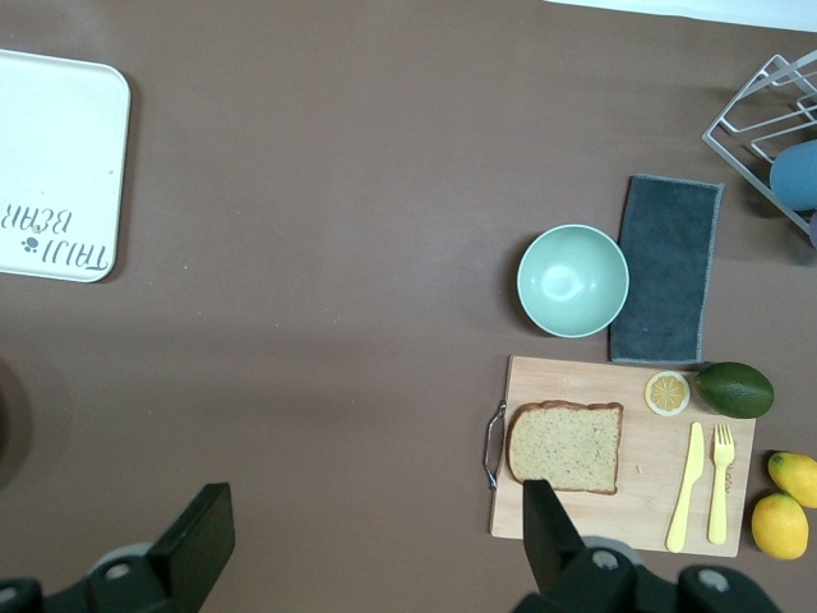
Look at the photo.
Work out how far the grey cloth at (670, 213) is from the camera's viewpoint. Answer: Approx. 62.8 centimeters
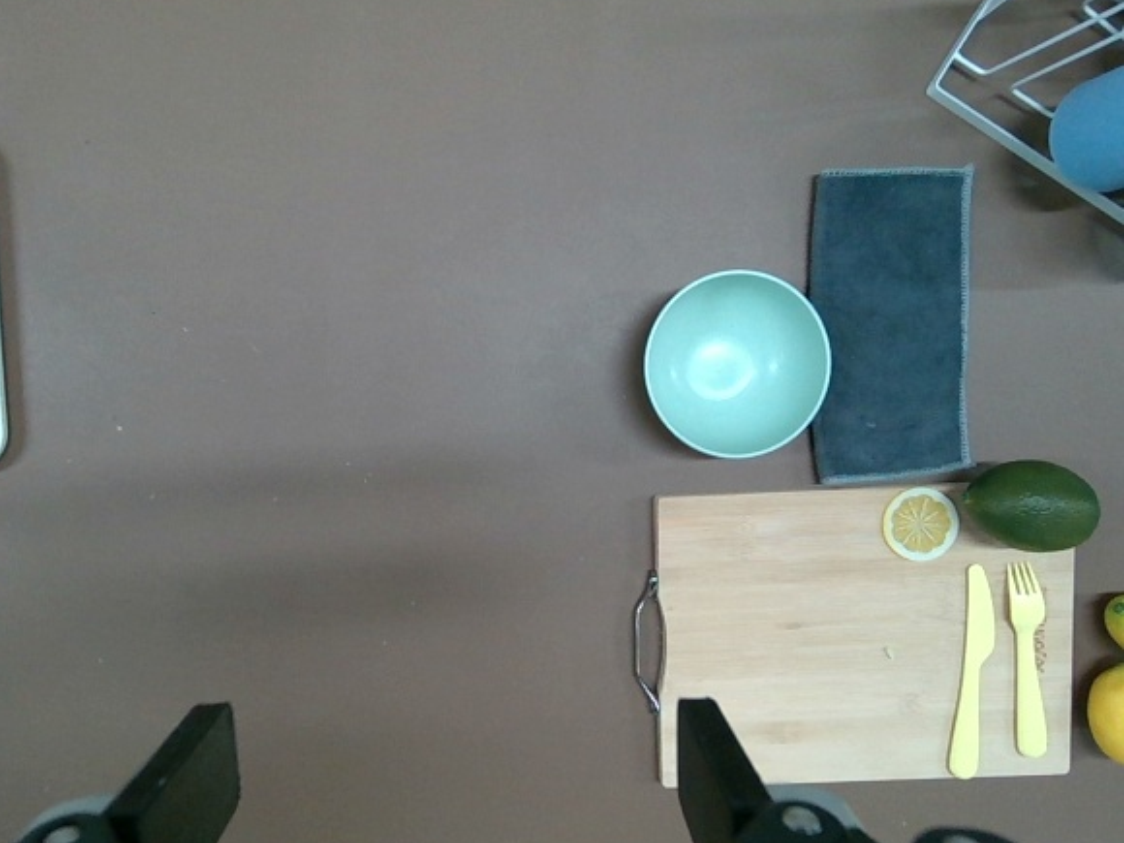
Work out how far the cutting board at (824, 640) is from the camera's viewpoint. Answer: Approx. 58.8 centimeters
